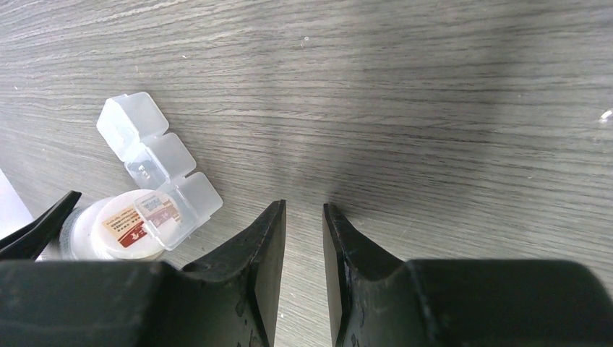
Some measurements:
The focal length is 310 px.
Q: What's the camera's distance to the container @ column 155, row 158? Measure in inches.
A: Looks like 7.0 inches.
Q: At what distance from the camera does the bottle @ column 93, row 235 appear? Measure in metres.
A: About 0.158 metres.
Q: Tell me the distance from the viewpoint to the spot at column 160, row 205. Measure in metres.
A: Its depth is about 0.168 metres.
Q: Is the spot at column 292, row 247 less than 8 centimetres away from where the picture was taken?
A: No
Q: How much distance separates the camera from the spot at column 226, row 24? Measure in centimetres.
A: 13.3 centimetres.
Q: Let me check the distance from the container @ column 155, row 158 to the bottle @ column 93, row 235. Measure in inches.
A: It comes to 2.0 inches.
